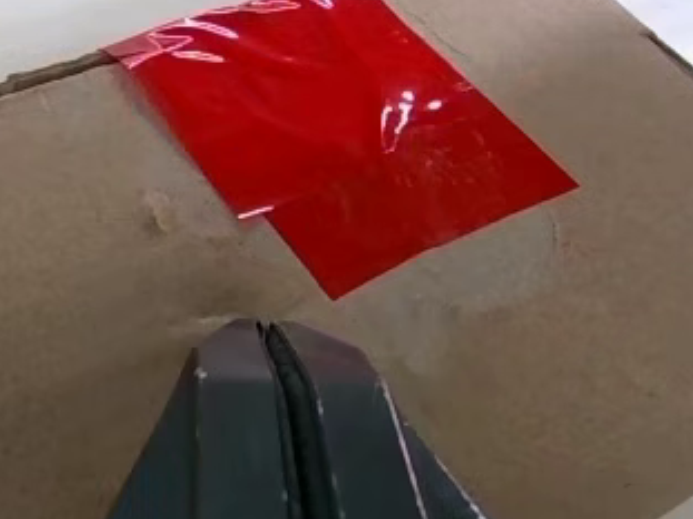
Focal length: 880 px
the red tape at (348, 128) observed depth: 5.0 inches
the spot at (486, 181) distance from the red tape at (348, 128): 0.8 inches
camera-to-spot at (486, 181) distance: 5.0 inches
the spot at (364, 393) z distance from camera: 3.4 inches
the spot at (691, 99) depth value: 5.7 inches
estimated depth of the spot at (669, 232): 5.0 inches
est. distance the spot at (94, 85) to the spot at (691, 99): 3.6 inches
